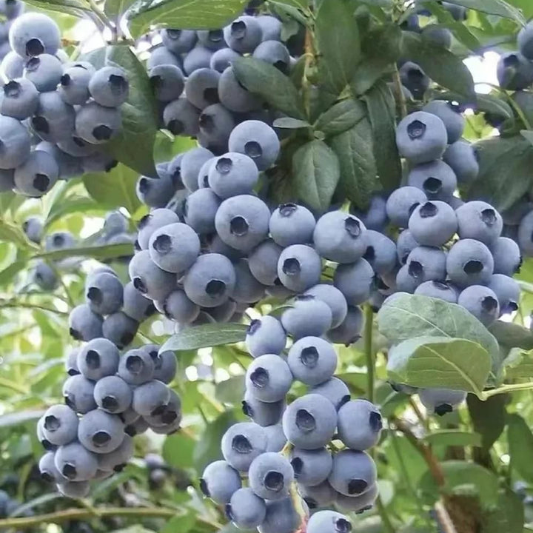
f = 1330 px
What depth does the camera see the broad green leaf located at [434, 322] at? A rough figure will do.
Answer: 41 cm
Is the blueberry located at [309, 422] nearer than 70 cm to the camera or not?
Answer: yep
Between the blueberry cluster located at [294, 437] and the point at [286, 98], which is at greater depth?
Answer: the point at [286, 98]
Looking at this photo, what's the depth of the point at [462, 86]? A rough figure will do.
Answer: 50 cm
how far the broad green leaf located at [434, 322] from the point at [462, 86]
A rough figure will do.
Answer: 12 cm
Depth reading at the point at [280, 89]? A rough figure will do.
Answer: 48 cm
How distant is the point at [418, 121] from the blueberry located at [309, 422]? A rough figure will do.
Answer: 13 cm
